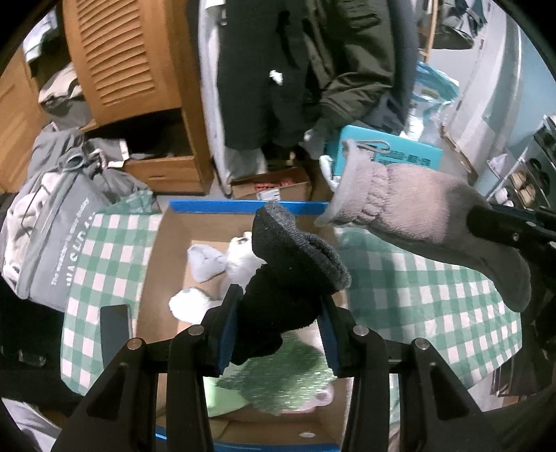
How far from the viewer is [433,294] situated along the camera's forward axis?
0.325 metres

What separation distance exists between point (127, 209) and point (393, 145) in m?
0.703

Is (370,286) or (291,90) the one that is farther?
(291,90)

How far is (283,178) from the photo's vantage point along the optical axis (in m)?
0.787

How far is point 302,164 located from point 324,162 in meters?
0.286

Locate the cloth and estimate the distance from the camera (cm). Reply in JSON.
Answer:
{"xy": [417, 306], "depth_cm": 31.2}

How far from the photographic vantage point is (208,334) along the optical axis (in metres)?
0.074

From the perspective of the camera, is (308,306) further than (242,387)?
No

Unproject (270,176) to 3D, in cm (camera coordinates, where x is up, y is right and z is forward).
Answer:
(21.8, -2.4, 78.7)

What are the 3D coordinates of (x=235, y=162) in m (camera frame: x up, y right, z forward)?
(0.249, -0.142, 0.698)

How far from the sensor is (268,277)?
0.324 feet

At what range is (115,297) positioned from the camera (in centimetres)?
30.1

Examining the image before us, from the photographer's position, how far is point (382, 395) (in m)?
0.043

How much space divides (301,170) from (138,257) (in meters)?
0.615

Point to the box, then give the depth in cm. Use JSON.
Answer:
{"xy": [163, 250], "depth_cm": 25.9}

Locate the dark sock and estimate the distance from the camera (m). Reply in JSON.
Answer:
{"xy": [288, 278], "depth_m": 0.092}

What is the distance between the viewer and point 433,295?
1.062 ft

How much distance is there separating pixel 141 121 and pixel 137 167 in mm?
276

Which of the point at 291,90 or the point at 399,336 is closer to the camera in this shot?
the point at 399,336

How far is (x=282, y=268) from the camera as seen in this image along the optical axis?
3.68 inches
